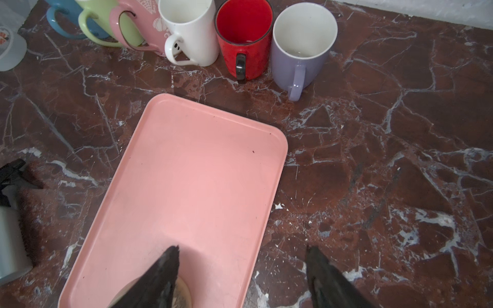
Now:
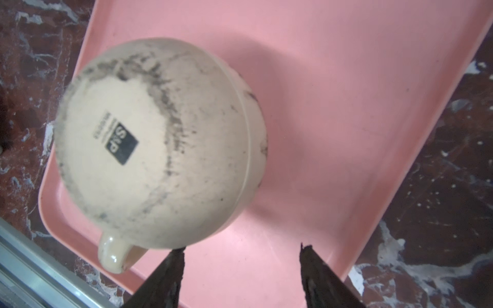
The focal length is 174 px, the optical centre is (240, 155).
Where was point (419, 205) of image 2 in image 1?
[271, 273]
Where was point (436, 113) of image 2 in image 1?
[263, 231]
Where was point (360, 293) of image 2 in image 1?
out of view
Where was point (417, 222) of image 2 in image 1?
[272, 283]
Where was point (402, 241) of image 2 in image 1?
[267, 295]
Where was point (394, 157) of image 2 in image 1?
[255, 251]
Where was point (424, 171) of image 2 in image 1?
[270, 255]
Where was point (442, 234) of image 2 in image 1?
[283, 288]
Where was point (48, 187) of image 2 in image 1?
[65, 291]
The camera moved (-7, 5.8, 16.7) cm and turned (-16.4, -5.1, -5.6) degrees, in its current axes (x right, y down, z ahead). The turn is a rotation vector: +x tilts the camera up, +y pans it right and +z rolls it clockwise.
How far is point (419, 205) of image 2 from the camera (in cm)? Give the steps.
Same point in image 1: (271, 273)
Lens distortion: small, but non-square pixels can throw off triangulation
Estimated depth: about 12.5 cm
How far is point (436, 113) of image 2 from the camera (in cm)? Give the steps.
Same point in image 1: (263, 231)
Lens distortion: small
Without the rotation = (263, 231) rotated by (16.4, 5.1, 5.6) degrees = (272, 180)
Parallax in x = 272 - 436 = -164 px
Pixels from centre = 272 - 240 = 32 px
Depth = (focal length * move right - pixels from centre * move ahead) / parallax = (174 * (-7) - 32 * 16.7) / (-164) = (-1218 - 534.4) / (-164) = -1752.4 / (-164) = 10.7 cm
